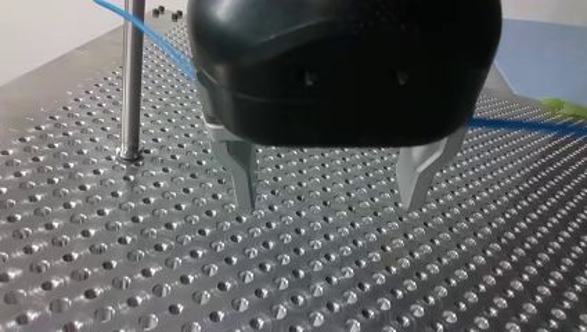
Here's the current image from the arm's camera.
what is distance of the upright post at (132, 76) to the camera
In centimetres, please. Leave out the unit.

27.7

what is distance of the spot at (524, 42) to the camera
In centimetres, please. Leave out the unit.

103.7

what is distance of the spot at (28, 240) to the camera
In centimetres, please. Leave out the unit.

22.1

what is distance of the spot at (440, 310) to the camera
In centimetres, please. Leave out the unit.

24.8

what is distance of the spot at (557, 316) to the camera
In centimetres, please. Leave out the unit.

27.0

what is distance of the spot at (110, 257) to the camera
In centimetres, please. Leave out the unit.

22.4

